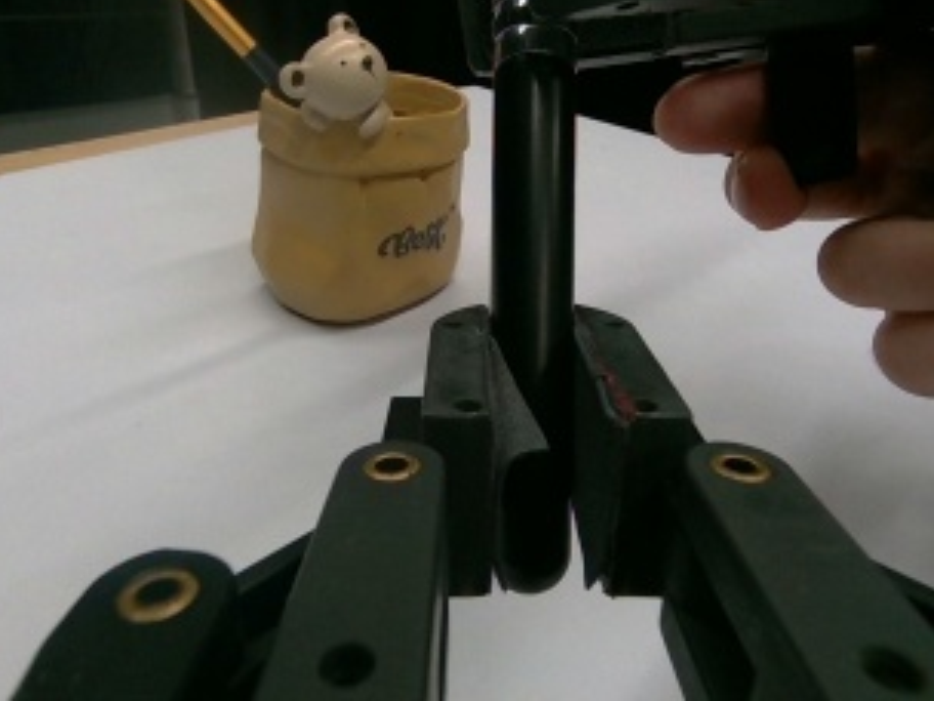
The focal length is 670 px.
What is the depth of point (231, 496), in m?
0.180
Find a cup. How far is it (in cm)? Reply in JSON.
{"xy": [357, 225], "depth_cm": 23.2}
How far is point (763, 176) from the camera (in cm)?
15.5
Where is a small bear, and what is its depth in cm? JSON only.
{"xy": [336, 69], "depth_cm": 19.9}
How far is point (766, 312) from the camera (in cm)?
29.0
